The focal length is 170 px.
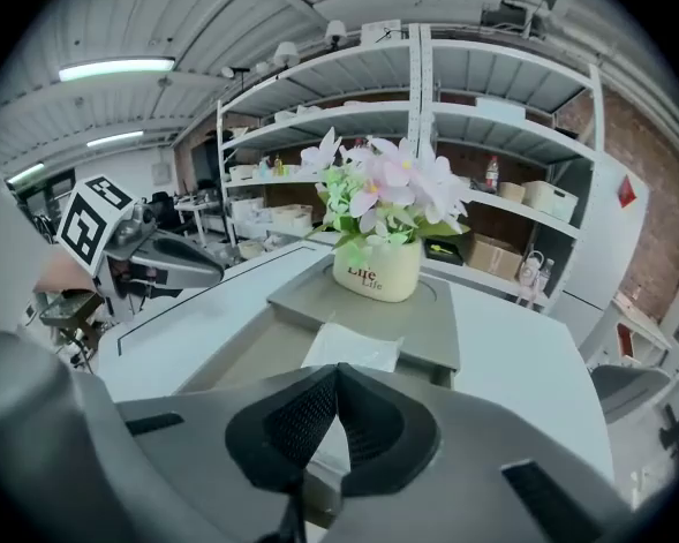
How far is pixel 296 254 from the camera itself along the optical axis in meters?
0.481

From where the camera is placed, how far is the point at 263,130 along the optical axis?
3.662 ft

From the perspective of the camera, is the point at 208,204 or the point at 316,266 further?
the point at 208,204

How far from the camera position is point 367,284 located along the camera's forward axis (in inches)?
8.68

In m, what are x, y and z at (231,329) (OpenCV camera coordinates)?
(-0.161, 0.084, 0.225)

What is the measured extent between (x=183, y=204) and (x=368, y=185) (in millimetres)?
3803

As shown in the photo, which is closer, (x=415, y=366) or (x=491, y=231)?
(x=415, y=366)

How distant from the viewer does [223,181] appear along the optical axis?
1.575 metres

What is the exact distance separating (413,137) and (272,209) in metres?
1.266

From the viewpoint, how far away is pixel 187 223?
2567mm

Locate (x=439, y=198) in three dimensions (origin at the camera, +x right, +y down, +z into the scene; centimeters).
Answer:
(8.9, -6.5, 13.8)

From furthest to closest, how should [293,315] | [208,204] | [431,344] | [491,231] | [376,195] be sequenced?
[208,204] → [491,231] → [293,315] → [431,344] → [376,195]

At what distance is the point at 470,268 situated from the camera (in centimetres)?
88.4

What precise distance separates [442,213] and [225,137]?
2439 millimetres

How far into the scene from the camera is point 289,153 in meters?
1.795

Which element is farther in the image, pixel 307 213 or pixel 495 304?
pixel 307 213

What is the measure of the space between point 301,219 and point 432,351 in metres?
1.412

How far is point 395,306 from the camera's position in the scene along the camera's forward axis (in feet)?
0.717

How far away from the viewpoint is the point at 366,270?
214 millimetres

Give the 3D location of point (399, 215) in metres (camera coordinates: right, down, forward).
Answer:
(0.055, -0.052, 0.152)

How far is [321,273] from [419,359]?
190 millimetres

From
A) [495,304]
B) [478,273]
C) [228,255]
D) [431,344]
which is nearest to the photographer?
[431,344]

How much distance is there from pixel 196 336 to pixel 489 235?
1776mm
